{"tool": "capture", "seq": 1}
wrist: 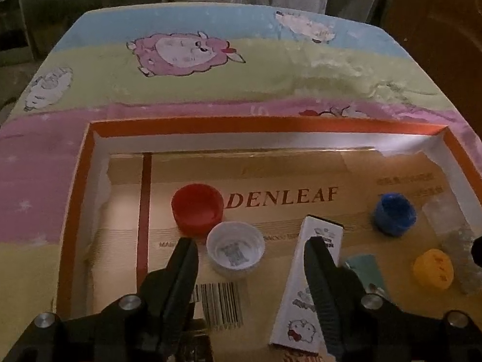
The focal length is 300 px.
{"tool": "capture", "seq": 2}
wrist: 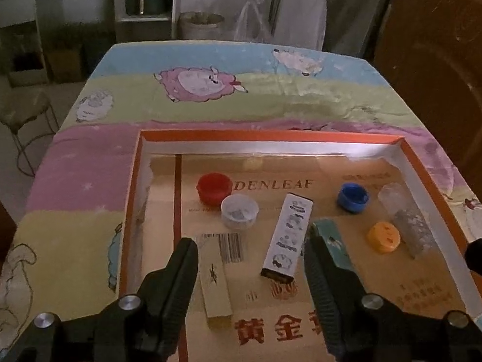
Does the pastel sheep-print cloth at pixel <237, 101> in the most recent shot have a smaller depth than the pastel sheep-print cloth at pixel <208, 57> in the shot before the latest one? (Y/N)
N

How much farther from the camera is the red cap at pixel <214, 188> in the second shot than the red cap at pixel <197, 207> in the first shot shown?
8.7 cm

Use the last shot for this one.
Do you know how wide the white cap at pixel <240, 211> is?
about 3.1 cm

